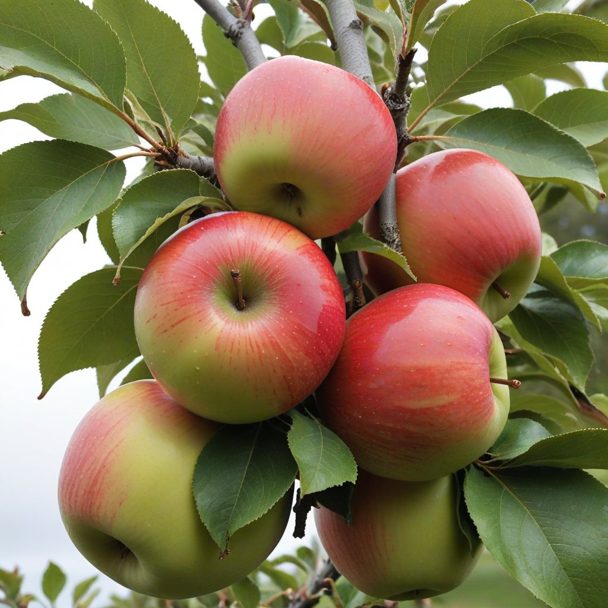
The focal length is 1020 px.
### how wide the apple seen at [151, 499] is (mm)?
Approximately 78 millimetres.

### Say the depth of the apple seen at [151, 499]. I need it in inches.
Looks like 13.9 inches.

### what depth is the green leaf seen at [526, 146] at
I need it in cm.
41.8 centimetres.

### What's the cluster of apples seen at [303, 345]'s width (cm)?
I'd say 17.9 centimetres.

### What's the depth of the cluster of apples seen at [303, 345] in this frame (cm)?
Close to 33.8 centimetres.

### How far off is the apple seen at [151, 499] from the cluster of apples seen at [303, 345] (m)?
It's about 0.077 metres.

